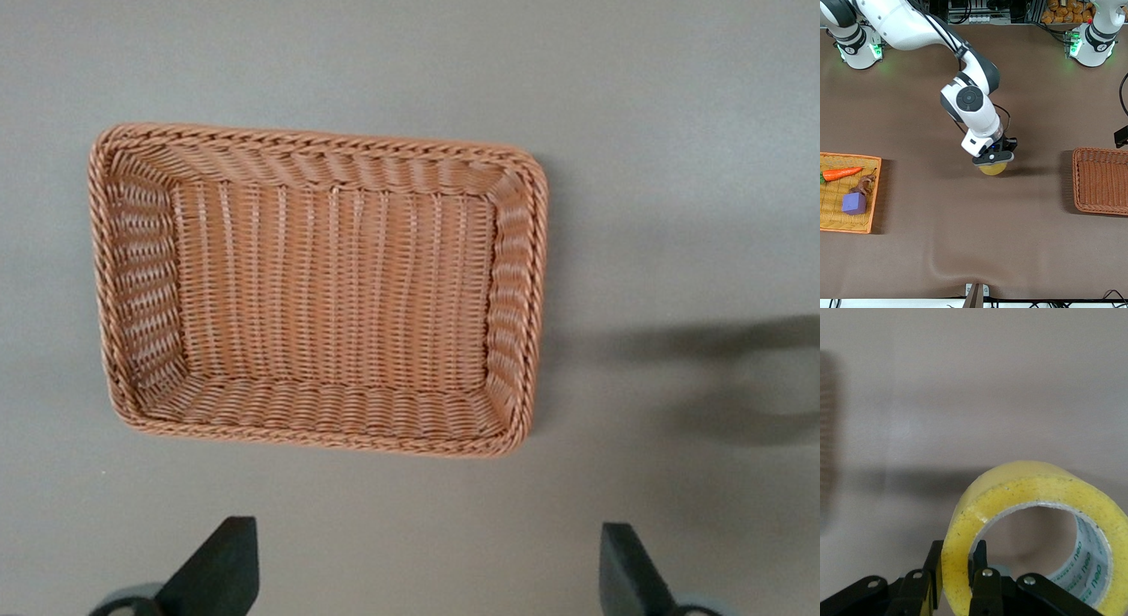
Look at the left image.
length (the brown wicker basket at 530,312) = 34.6 centimetres.
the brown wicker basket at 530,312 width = 24.5 centimetres.
